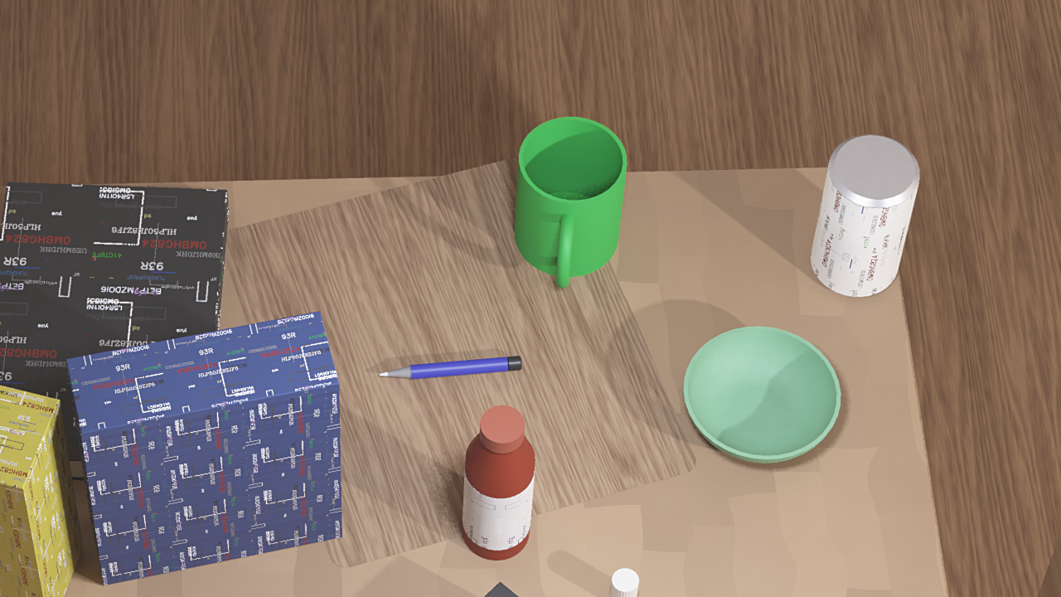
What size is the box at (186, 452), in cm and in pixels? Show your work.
True size ≈ 17.1 cm
Edges: (83, 472), (339, 423)
Size in the image = sqrt((339 - 83)^2 + (472 - 423)^2) = 261 px
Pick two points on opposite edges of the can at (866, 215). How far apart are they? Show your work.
True size ≈ 6.4 cm
Edges: (821, 207), (908, 224)
Size in the image = sqrt((908 - 821)^2 + (224 - 207)^2) = 89 px
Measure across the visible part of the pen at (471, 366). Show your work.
True size ≈ 10.3 cm
Edges: (380, 374), (521, 362)
Size in the image = sqrt((521 - 380)^2 + (374 - 362)^2) = 142 px
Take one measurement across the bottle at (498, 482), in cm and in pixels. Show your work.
True size ≈ 4.7 cm
Edges: (464, 481), (533, 484)
Size in the image = sqrt((533 - 464)^2 + (484 - 481)^2) = 69 px
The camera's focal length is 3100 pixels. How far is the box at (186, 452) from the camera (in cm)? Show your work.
Depth = focal length * true size / size in the image = 3100 * 17.1 / 261 = 203.1 cm
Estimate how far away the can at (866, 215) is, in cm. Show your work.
Depth = focal length * true size / size in the image = 3100 * 6.4 / 89 = 222.9 cm
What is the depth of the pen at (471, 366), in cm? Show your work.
Depth = focal length * true size / size in the image = 3100 * 10.3 / 142 = 224.9 cm
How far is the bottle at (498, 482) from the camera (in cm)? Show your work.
Depth = focal length * true size / size in the image = 3100 * 4.7 / 69 = 211.2 cm
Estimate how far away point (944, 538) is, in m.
3.29
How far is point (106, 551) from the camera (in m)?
2.12
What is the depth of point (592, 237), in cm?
228.2
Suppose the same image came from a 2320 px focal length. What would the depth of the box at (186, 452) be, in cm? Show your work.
Depth = focal length * true size / size in the image = 2320 * 17.1 / 261 = 152.0 cm
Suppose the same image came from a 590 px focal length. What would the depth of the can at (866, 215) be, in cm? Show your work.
Depth = focal length * true size / size in the image = 590 * 6.4 / 89 = 42.4 cm
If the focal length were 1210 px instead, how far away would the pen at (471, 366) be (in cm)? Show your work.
Depth = focal length * true size / size in the image = 1210 * 10.3 / 142 = 87.8 cm
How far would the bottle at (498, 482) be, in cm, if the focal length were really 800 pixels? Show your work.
Depth = focal length * true size / size in the image = 800 * 4.7 / 69 = 54.5 cm
